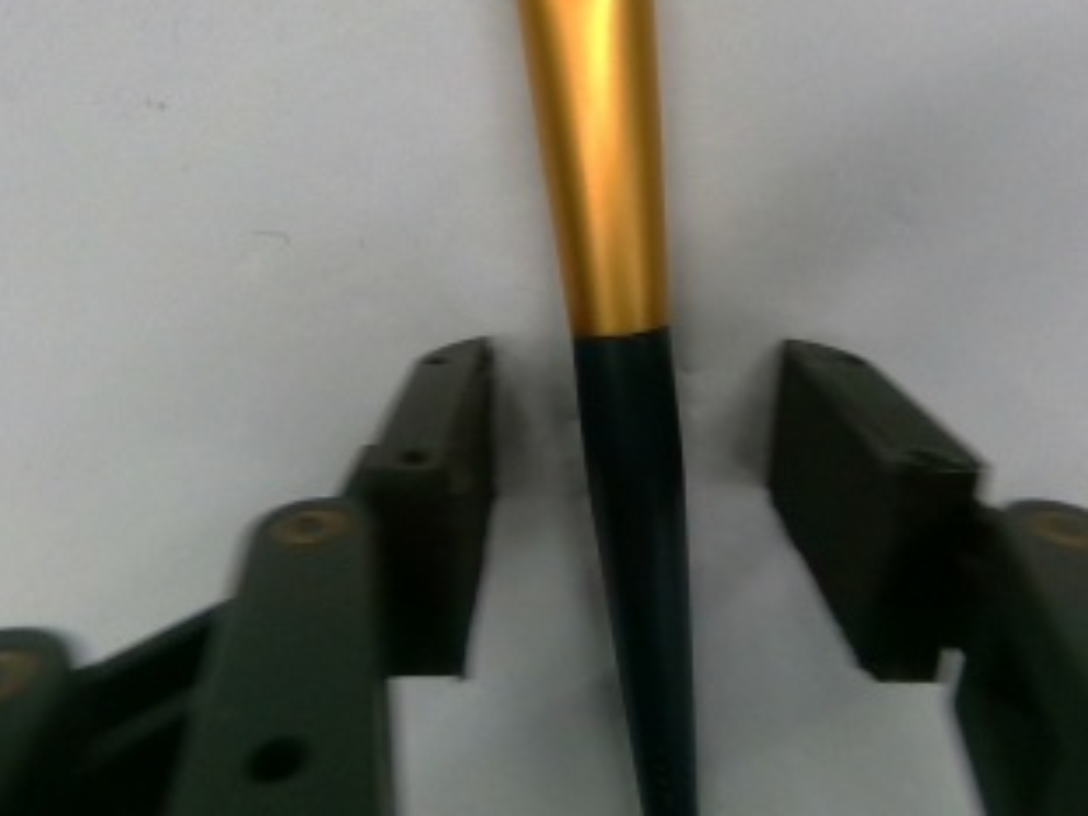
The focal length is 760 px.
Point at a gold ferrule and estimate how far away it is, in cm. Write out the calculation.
Location: (582, 12)
Endpoints: (544, 159), (658, 143)
Span in pixels = √((658 - 544)² + (159 - 143)²) = 115 px
Physical span ≈ 1.4 cm
Depth = focal length · physical span / span in pixels = 760 · 1.4 / 115 = 9.3 cm
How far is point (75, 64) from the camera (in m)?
0.101
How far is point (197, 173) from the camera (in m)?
0.104
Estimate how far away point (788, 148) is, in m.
0.101
